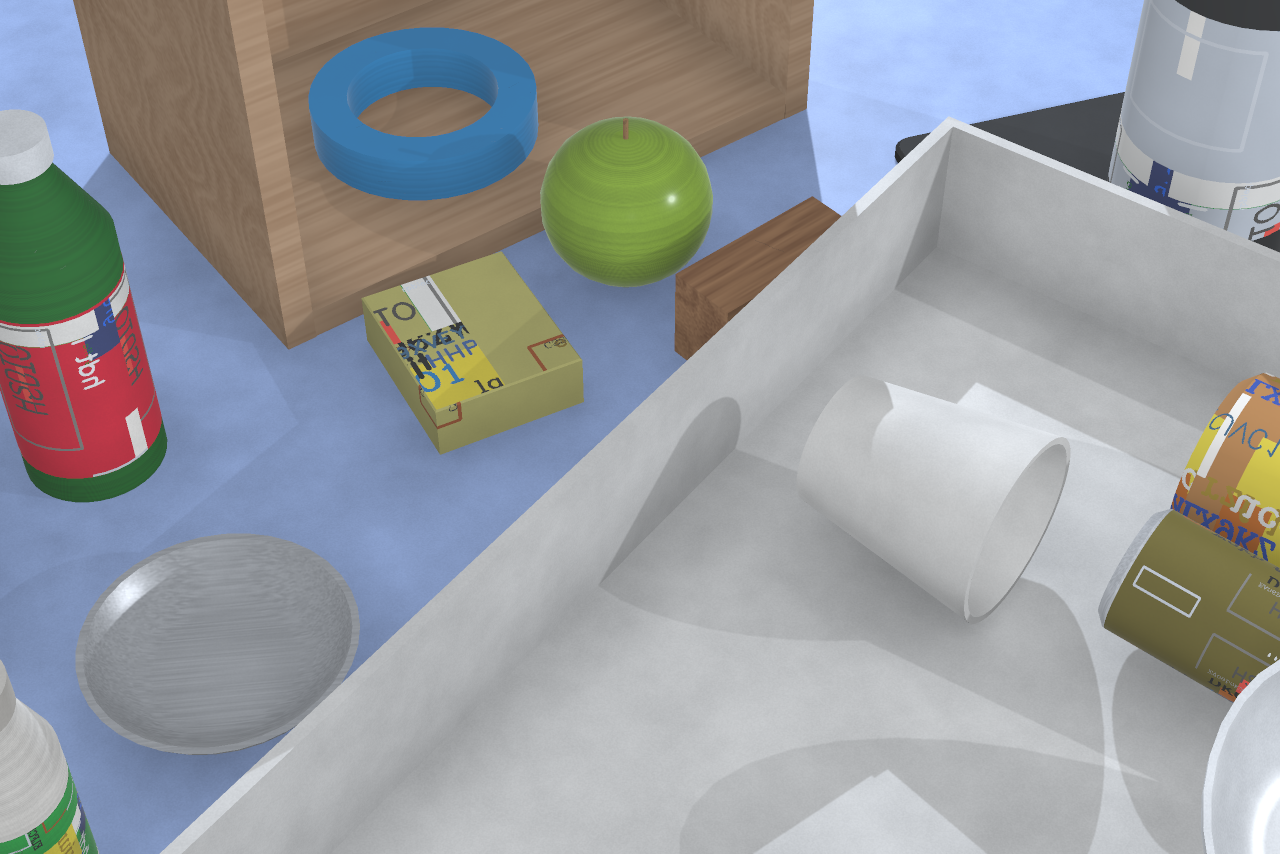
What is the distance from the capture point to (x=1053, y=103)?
41.29 inches

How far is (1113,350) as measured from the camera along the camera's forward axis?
0.908 meters

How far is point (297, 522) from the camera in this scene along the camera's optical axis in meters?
0.839

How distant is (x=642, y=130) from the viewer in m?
0.910

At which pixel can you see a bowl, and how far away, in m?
(217, 643), 0.788 m

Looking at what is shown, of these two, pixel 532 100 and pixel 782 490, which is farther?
pixel 532 100

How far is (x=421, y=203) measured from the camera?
38.08 inches

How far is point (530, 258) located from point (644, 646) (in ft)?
0.816

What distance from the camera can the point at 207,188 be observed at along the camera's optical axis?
2.985 feet

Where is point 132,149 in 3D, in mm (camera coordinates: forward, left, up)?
(984, 253, 138)

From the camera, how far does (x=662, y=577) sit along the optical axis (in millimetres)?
813

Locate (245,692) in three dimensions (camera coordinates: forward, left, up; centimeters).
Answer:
(77.1, 15.4, -10.4)

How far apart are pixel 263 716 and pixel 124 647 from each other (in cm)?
6.6

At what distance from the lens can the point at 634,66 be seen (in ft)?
3.439

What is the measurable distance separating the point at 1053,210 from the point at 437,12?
1.228ft

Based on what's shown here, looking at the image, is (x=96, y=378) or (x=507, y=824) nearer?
(x=507, y=824)

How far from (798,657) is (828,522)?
0.074 m
